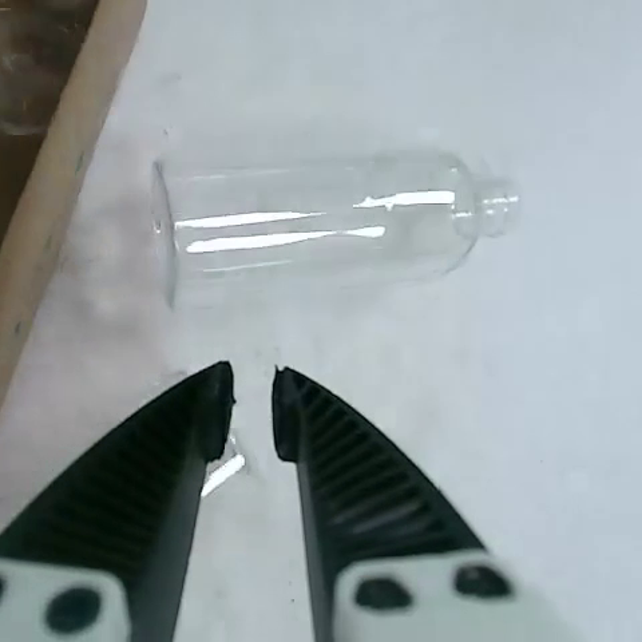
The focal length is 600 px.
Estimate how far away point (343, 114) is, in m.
0.24
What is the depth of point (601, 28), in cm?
29.6
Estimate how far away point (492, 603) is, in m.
0.07
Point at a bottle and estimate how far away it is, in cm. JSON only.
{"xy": [269, 230], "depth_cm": 21.6}
